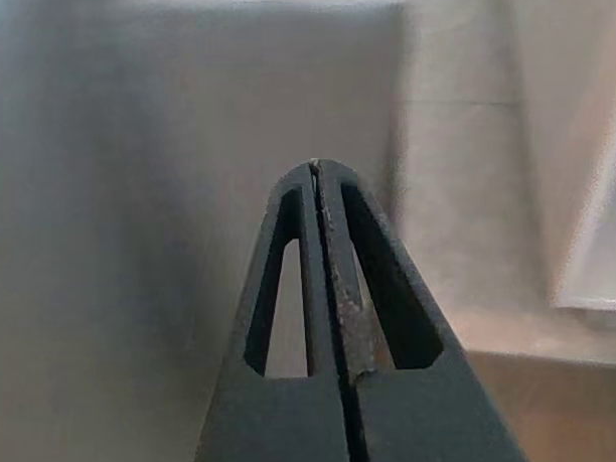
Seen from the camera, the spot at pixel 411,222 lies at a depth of 113.8cm.
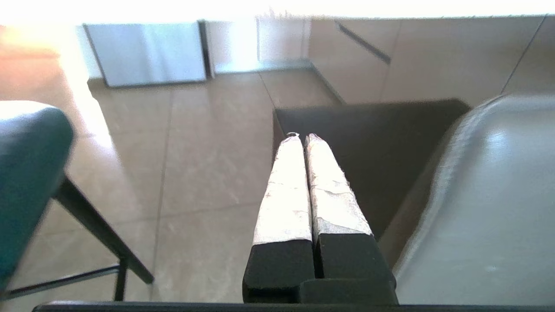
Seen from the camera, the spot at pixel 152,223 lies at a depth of 101.8cm.
